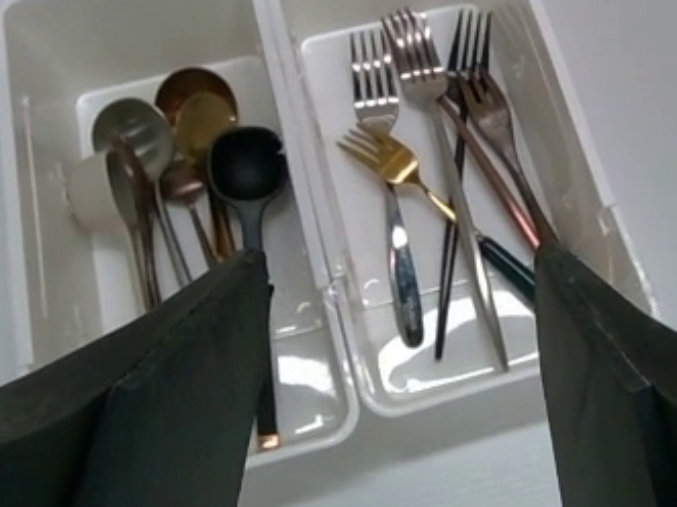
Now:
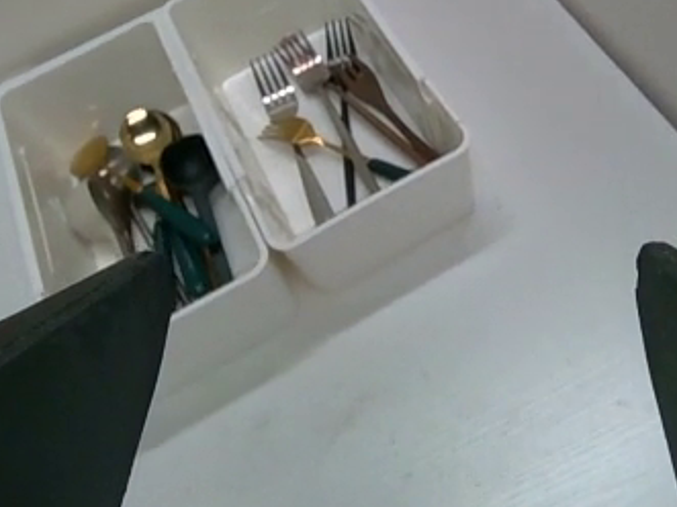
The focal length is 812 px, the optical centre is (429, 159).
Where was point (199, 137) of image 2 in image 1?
[266, 135]
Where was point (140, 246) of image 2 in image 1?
[156, 253]
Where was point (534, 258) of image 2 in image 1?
hidden
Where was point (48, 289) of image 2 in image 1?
[37, 352]
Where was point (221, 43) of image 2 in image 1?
out of view
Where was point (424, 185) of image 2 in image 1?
hidden
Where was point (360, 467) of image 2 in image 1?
out of view
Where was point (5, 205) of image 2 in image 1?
out of view
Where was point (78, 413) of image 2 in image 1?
on the gripper
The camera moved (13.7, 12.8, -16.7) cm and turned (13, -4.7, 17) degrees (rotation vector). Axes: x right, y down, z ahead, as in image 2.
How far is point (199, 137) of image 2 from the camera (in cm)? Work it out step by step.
Same point in image 1: (266, 135)
Lens distortion: small
Without the rotation = (266, 135) rotated by (-13, 4.7, -17) degrees = (358, 358)
Parallax in y = 358 - 137 = 221 px
Pixels from centre = 358 - 159 = 199 px
Depth = (focal length * move down - pixels from centre * move ahead) / parallax = (812 * 12.8 - 199 * (-16.7)) / 221 = (10393.6 - (-3323.3)) / 221 = 13716.9 / 221 = 62.1 cm
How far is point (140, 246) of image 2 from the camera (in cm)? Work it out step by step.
Same point in image 1: (156, 253)
Lens distortion: small
Without the rotation = (156, 253) rotated by (-13, 4.7, -17) degrees = (281, 512)
Parallax in y = 512 - 246 = 266 px
Pixels from centre = 512 - 159 = 353 px
Depth = (focal length * move down - pixels from centre * move ahead) / parallax = (812 * 12.8 - 353 * (-16.7)) / 266 = (10393.6 - (-5895.1)) / 266 = 16288.7 / 266 = 61.2 cm
